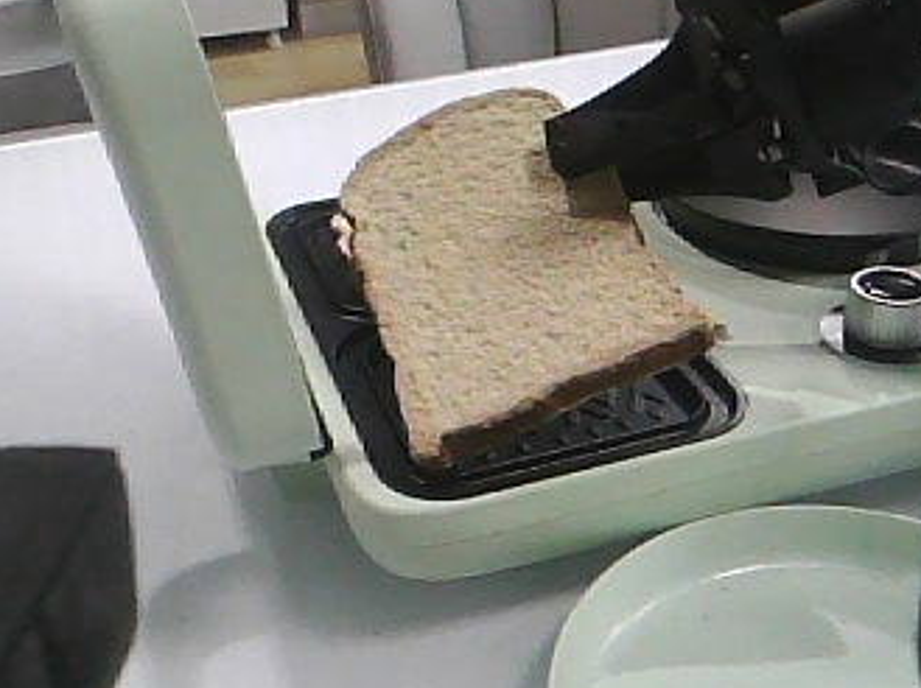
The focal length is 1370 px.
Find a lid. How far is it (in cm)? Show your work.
Position in the image: (144, 68)
Edge pixels: (115, 172), (226, 134)
Size in pixels = √((226 − 115)² + (172 − 134)²) = 117 px
True size ≈ 3.1 cm
Depth = focal length × true size ÷ size in pixels = 1370 × 3.1 ÷ 117 = 36.3 cm
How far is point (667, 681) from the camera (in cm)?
44.4
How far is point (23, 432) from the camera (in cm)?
59.1
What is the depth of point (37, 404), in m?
0.61
